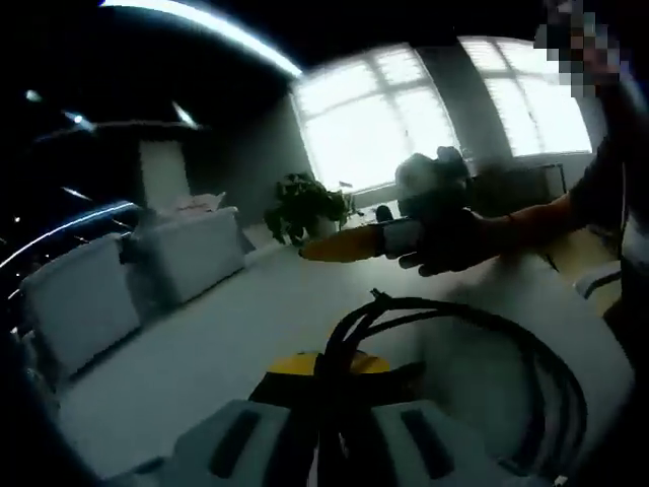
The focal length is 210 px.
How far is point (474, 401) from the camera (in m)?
0.086
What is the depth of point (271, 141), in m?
2.591
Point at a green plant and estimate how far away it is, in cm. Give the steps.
Position in the image: (305, 200)
Edge pixels: (292, 243), (322, 185)
Span in pixels = sqrt((322 - 292)**2 + (243 - 185)**2) = 65 px
Real span ~ 28.5 cm
Distance = focal length * real span / span in pixels = 210 * 28.5 / 65 = 92.1 cm
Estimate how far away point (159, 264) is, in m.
0.474
